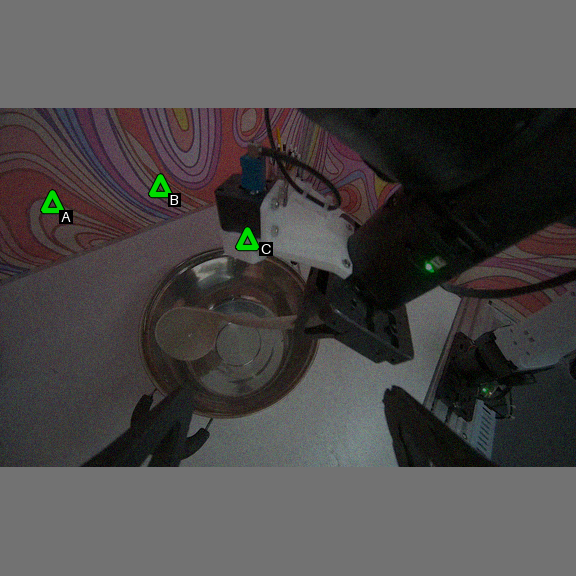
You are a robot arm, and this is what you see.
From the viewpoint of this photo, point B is 50.7 cm away.
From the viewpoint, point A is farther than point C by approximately 24.8 cm.
